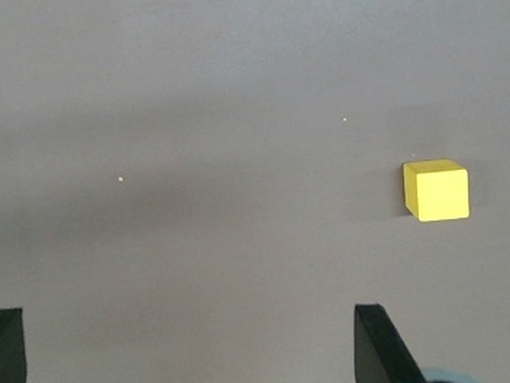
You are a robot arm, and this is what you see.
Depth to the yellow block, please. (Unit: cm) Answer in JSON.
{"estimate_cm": 55.0}
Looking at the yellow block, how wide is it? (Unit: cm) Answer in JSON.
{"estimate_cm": 6.1}
